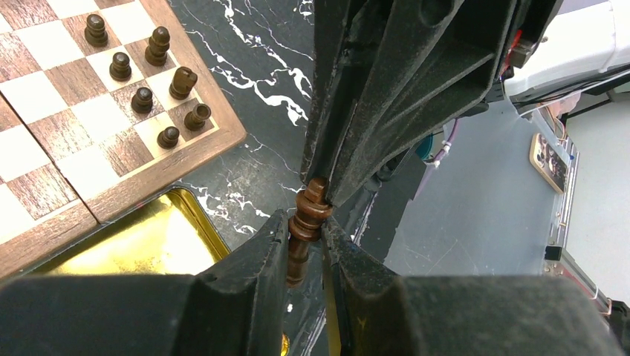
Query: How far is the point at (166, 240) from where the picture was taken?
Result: ~0.277 m
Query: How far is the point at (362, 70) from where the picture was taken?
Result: ~0.114 m
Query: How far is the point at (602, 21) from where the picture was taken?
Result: ~0.285 m
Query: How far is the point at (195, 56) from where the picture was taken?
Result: ~0.290 m
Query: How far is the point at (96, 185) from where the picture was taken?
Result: ~0.237 m
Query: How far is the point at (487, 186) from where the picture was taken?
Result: ~0.558 m
